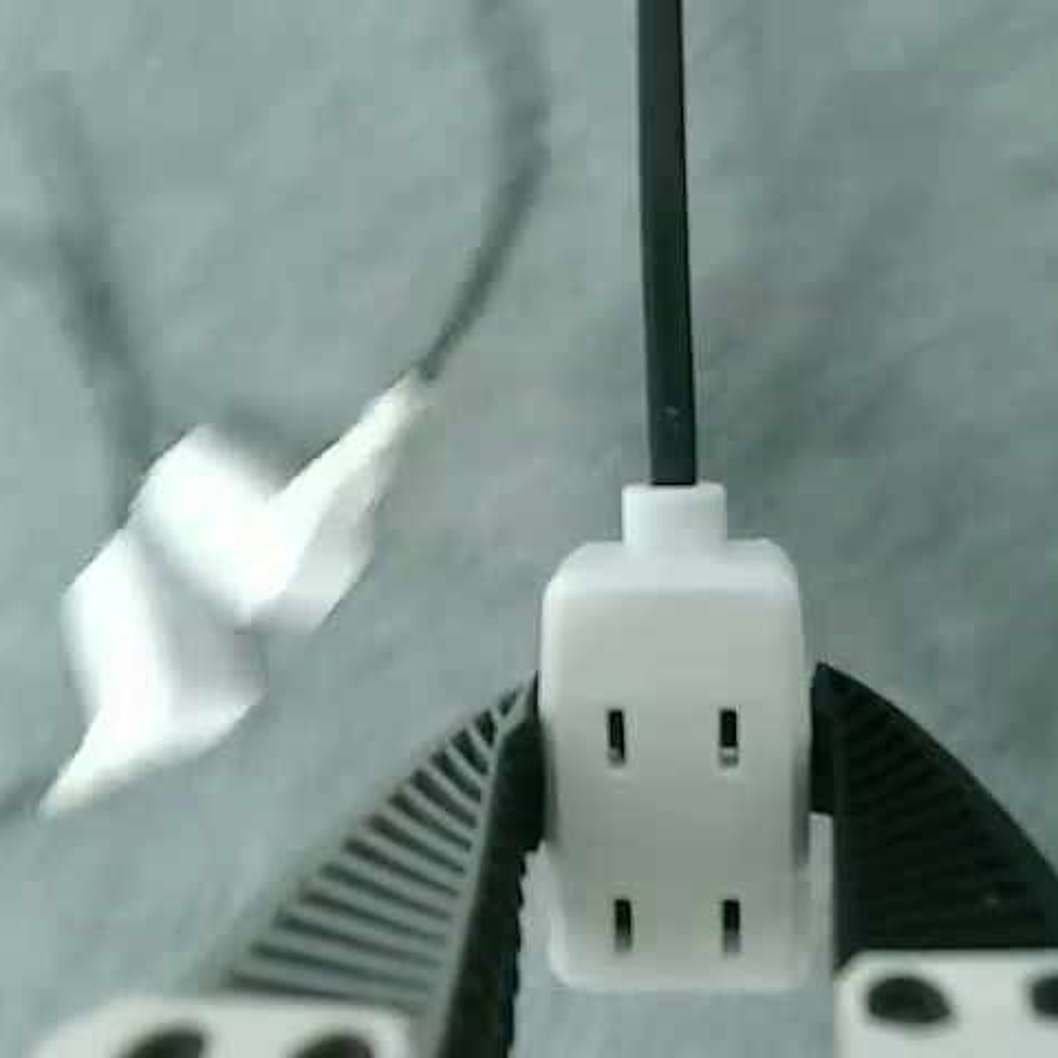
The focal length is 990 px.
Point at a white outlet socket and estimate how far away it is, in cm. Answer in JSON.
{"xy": [673, 750], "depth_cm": 11.6}
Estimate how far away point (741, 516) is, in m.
0.19
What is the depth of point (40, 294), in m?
0.22
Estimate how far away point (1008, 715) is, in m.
0.19
